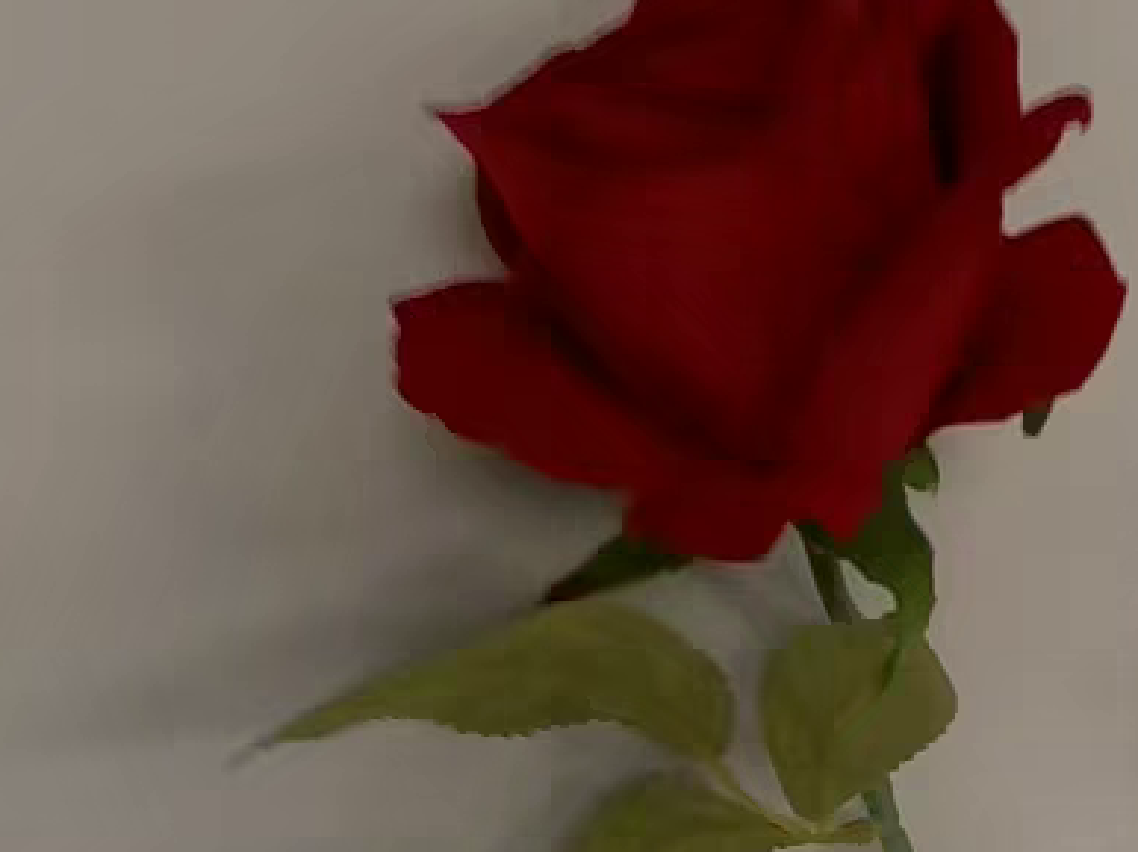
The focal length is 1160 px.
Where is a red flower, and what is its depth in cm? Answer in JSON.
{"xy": [738, 255], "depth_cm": 12.6}
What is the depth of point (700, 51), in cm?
13.1
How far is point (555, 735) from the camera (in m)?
0.20
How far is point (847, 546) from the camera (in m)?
0.16
